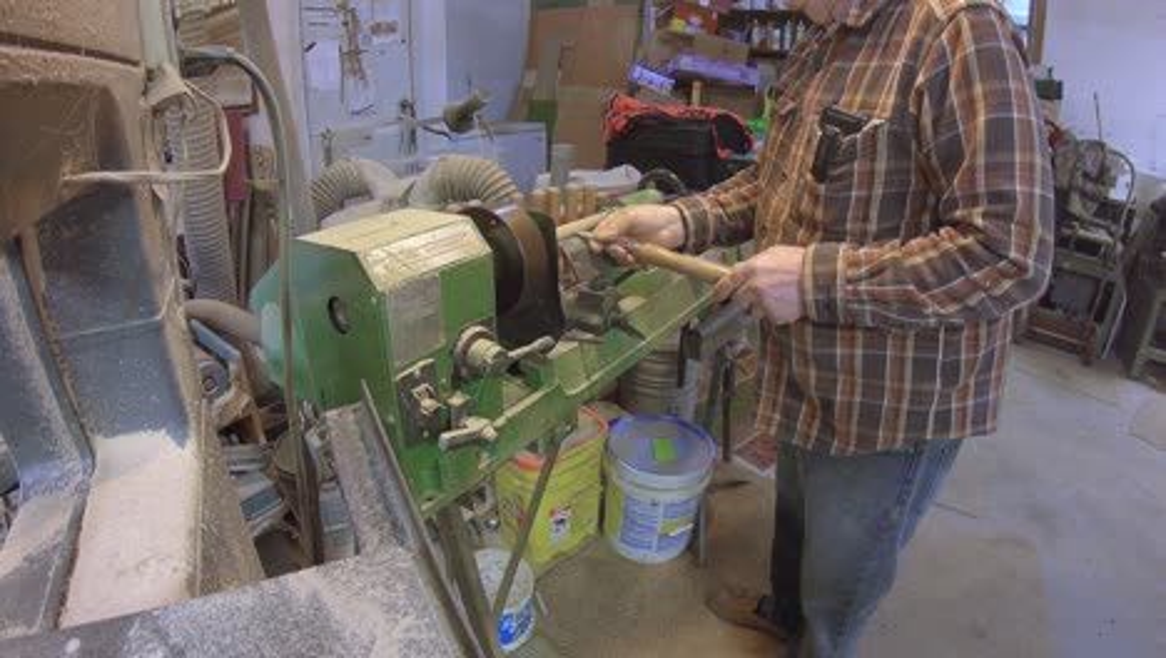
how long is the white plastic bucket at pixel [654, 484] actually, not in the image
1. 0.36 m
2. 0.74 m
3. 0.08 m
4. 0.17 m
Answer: 1.
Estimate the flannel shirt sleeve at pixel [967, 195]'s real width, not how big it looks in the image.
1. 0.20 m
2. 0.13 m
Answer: 1.
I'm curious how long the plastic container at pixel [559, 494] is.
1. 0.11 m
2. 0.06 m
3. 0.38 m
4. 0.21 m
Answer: 3.
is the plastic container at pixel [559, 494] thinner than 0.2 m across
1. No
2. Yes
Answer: 1.
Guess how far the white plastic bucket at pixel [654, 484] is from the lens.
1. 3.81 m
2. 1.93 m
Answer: 2.
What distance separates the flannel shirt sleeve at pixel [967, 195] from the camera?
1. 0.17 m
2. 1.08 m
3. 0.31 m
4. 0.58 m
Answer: 2.
